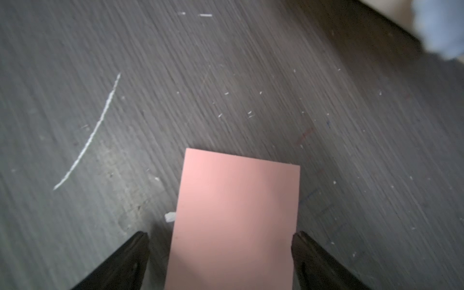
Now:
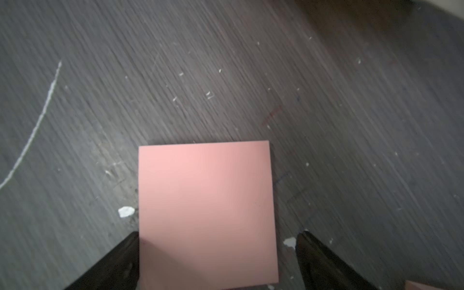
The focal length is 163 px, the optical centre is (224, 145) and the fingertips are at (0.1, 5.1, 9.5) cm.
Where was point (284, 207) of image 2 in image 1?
[313, 221]
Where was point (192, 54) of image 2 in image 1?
[237, 76]
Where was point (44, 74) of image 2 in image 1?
[104, 85]
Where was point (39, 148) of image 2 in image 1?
[95, 152]
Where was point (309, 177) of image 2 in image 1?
[336, 195]
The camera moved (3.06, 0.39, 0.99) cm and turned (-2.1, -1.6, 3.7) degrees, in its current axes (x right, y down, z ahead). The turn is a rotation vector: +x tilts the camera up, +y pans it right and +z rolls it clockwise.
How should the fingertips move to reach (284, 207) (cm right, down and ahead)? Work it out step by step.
Same point in image 1: (313, 221)
Lens distortion: small
Corrected for the turn = (313, 221) rotated by (2.1, 1.6, -3.7) degrees = (322, 209)
Disparity in x = 322 - 284 = 38 px
Pixels from centre = 322 - 224 = 98 px
Depth = (focal length * move right - pixels from centre * move ahead) / disparity = (163 * 3.06 - 98 * 0.99) / 38 = (498.78 - 97.02) / 38 = 401.76 / 38 = 10.6 cm
Right of the camera ≈ 3.9 cm
Down from the camera ≈ 3.8 cm
Offset = (right, down, depth) - fingertips = (3.9, 3.8, 10.6) - (0.1, 5.1, 9.5) = (3.8, -1.3, 1.1) cm
If I closed now, would that point be between the fingertips? no
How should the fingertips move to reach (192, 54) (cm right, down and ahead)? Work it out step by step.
Same point in image 1: (237, 76)
Lens distortion: small
Corrected for the turn = (237, 76) rotated by (2.1, 1.6, -3.7) degrees = (237, 68)
Disparity in x = 237 - 192 = 45 px
Pixels from centre = 237 - 224 = 13 px
Depth = (focal length * move right - pixels from centre * move ahead) / disparity = (163 * 3.06 - 13 * 0.99) / 45 = (498.78 - 12.87) / 45 = 485.91 / 45 = 10.8 cm
Right of the camera ≈ -2.1 cm
Down from the camera ≈ -5.7 cm
Offset = (right, down, depth) - fingertips = (-2.1, -5.7, 10.8) - (0.1, 5.1, 9.5) = (-2.2, -10.8, 1.3) cm
If I closed now, would that point be between the fingertips? no
